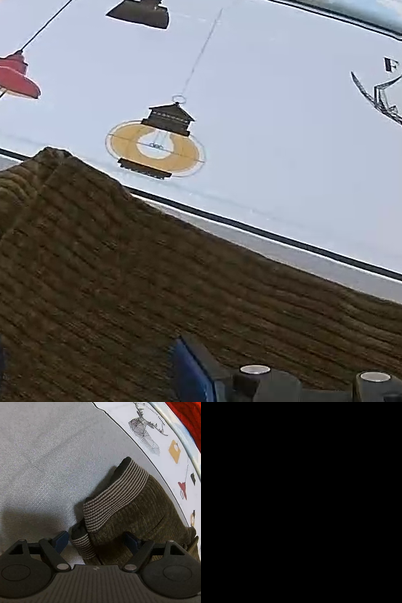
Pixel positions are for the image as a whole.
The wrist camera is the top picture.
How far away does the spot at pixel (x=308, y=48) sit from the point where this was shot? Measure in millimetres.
Approx. 488 mm

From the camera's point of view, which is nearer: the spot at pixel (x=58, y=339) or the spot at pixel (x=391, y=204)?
The spot at pixel (x=58, y=339)

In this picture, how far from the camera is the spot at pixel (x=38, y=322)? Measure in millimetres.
Approx. 222 mm

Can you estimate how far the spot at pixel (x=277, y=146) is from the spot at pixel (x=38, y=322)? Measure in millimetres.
Approx. 220 mm

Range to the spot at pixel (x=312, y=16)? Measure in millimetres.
Approx. 537 mm

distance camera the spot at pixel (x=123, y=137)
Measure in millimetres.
Approx. 360 mm

